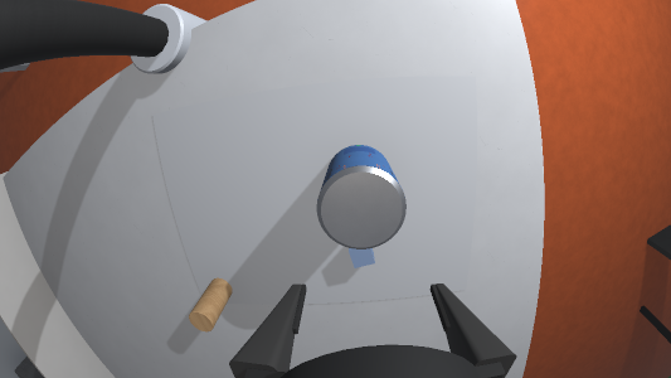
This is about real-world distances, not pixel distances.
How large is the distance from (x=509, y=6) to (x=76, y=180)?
0.69 metres

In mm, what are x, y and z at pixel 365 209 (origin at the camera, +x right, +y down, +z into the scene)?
(24, 17, 234)

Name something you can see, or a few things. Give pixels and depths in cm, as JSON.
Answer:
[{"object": "can", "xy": [360, 199], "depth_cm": 23.1}, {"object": "cylinder", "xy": [210, 305], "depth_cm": 34.2}, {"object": "cube", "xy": [361, 257], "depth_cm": 34.3}]

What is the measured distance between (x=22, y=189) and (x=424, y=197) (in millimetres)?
811

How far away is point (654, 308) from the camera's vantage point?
1.15m

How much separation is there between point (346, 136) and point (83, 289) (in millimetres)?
637

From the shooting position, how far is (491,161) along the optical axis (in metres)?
0.33

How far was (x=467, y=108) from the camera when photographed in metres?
0.31

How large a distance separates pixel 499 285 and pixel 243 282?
0.38 m

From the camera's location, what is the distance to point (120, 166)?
0.35m

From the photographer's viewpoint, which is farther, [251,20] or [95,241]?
[95,241]

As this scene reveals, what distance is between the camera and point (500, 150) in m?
0.32

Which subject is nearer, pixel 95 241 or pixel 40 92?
pixel 95 241

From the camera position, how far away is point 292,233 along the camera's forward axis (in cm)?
36.7

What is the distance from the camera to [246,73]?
31.1 centimetres

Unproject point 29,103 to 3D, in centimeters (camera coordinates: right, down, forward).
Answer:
(-169.3, -47.7, 93.6)

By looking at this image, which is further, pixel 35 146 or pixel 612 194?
pixel 612 194

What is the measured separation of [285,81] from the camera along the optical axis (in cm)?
31.2
